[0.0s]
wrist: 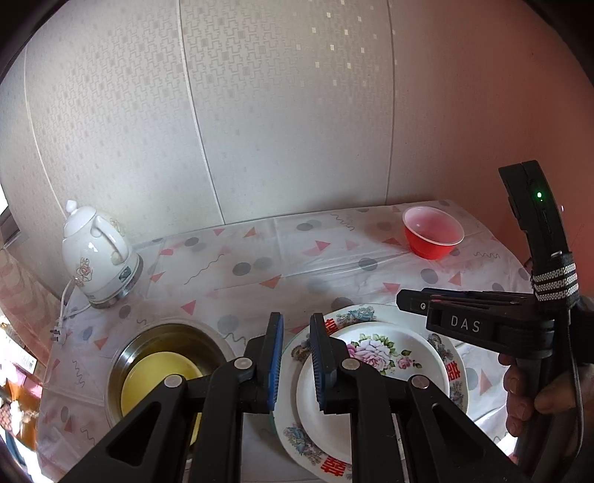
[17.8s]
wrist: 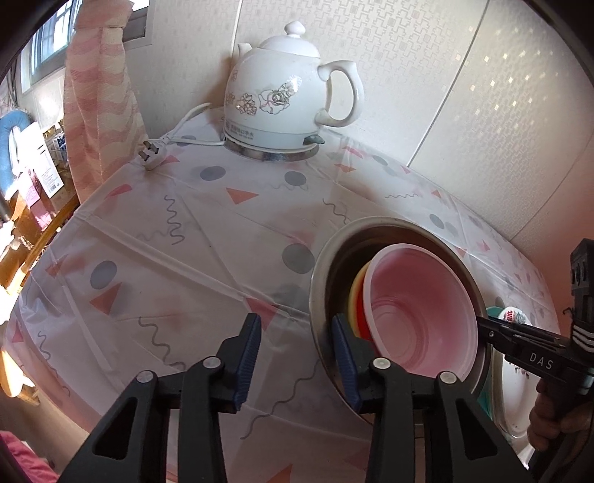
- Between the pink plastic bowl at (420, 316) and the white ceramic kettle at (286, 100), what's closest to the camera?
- The pink plastic bowl
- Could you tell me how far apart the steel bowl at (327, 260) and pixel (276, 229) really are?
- About 88 millimetres
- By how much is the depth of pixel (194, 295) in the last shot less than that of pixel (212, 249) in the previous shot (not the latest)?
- 243 millimetres
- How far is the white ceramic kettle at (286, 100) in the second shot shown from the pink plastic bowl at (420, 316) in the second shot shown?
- About 269 millimetres
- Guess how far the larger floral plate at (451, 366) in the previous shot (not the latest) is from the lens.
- About 181 millimetres
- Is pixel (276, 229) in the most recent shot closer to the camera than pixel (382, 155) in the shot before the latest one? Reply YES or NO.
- YES
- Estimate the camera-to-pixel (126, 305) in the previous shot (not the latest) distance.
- About 316 millimetres
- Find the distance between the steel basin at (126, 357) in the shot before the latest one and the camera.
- About 203 millimetres
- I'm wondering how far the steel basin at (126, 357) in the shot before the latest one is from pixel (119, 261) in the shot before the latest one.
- About 181 millimetres
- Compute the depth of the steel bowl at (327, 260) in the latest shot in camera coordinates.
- About 146 millimetres
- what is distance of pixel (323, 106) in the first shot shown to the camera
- About 356 millimetres
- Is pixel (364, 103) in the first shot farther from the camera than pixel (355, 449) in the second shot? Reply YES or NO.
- YES
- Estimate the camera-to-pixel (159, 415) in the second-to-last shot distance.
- About 47 millimetres
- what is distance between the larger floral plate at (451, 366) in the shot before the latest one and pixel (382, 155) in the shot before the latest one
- About 439 millimetres
